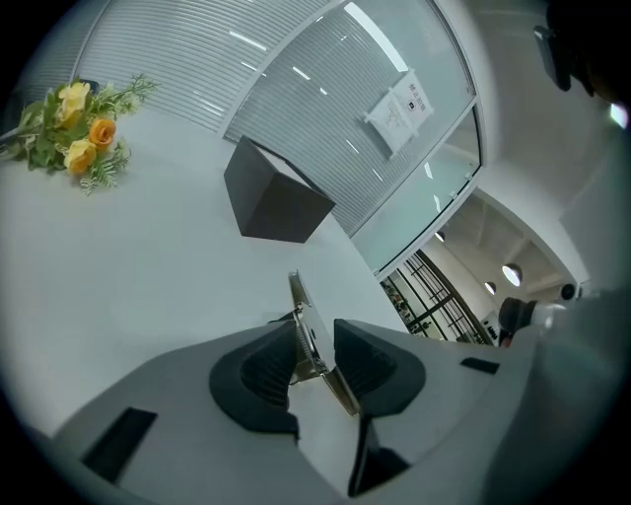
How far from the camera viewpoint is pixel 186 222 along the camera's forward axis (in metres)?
0.140

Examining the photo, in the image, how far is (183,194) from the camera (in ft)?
0.534

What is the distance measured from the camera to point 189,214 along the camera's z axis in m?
0.150

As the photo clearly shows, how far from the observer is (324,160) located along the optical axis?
2.446 ft

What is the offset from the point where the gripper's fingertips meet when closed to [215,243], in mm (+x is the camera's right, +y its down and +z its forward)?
(-119, -62, 41)

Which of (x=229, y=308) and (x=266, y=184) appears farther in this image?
(x=266, y=184)

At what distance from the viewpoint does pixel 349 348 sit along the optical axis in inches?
2.96

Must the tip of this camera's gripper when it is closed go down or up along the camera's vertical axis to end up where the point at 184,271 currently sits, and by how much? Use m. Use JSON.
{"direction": "up", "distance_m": 0.035}

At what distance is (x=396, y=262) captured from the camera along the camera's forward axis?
178.2 cm

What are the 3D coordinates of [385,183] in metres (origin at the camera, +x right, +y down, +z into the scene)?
(0.518, -0.479, 0.958)

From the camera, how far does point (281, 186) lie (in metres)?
0.165

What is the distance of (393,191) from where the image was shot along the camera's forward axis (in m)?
1.010

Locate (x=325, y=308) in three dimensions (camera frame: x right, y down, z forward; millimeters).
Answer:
(16, 77, 190)

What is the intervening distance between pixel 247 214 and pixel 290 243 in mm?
91

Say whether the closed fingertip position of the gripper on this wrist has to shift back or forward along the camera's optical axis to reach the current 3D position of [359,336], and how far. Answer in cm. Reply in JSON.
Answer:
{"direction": "back", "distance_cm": 4.2}

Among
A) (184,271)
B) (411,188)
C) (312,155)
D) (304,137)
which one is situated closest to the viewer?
(184,271)

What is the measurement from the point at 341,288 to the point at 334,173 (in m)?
0.772

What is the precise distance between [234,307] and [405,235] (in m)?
1.891

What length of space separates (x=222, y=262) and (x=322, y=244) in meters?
0.230

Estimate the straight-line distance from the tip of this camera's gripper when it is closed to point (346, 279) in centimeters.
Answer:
18.3

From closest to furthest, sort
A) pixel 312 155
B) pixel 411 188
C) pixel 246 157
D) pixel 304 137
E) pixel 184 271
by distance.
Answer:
pixel 184 271
pixel 246 157
pixel 304 137
pixel 312 155
pixel 411 188

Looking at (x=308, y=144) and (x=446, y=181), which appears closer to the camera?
(x=308, y=144)

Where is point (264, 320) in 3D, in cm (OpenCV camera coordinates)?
(-4.5, 6.4, 12.7)

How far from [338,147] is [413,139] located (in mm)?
562

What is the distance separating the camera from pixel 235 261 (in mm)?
152

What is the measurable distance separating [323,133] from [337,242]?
61.5 centimetres

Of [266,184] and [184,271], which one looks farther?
[266,184]
